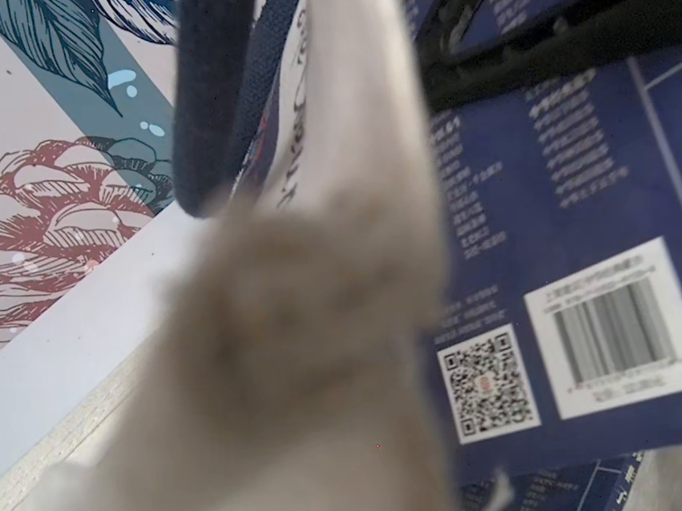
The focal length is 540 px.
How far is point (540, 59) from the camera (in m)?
0.12
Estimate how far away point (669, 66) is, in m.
0.11
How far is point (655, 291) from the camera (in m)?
0.11
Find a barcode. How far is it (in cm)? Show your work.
Location: (614, 335)
Opposite edges: (564, 350), (662, 317)
Span in pixels = √((662 - 564)² + (350 - 317)²) = 103 px
Physical span ≈ 2.1 cm
Depth = focal length · physical span / span in pixels = 540 · 2.1 / 103 = 11.0 cm
